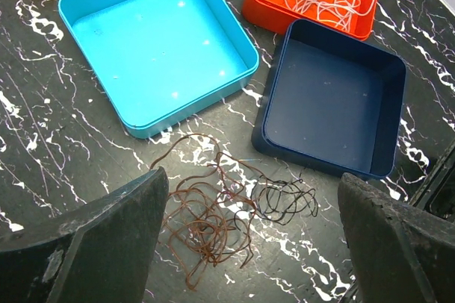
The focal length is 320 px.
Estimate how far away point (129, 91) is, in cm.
41.5
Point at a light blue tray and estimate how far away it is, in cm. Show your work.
Location: (169, 51)
Edge pixels: (96, 73), (223, 0)
Apparent size = sqrt((223 - 96)**2 + (73 - 0)**2) = 146 px
Real size ~ 18.9 cm
Distance from the camera = focal length * real size / apparent size = 320 * 18.9 / 146 = 41.4 cm
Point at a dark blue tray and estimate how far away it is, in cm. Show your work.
Location: (329, 111)
Edge pixels: (267, 82), (399, 120)
Apparent size = sqrt((399 - 267)**2 + (120 - 82)**2) = 137 px
Real size ~ 19.3 cm
Distance from the camera = focal length * real size / apparent size = 320 * 19.3 / 137 = 45.1 cm
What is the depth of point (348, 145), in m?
0.47
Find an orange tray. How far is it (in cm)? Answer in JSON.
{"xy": [268, 13], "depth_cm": 44.9}
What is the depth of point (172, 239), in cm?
39.2
